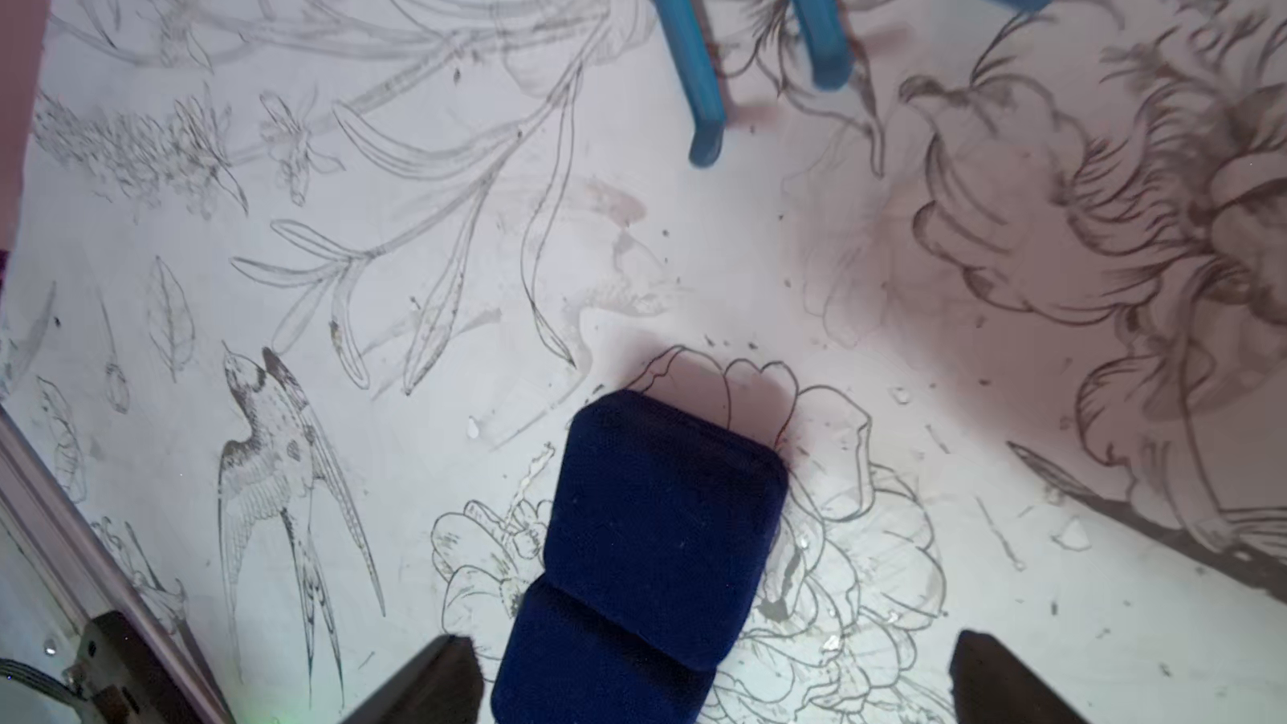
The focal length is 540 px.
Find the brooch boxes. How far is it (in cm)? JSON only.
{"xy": [664, 531], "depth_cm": 13.4}
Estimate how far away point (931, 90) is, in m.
0.122
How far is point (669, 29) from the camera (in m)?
0.139
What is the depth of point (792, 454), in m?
0.145
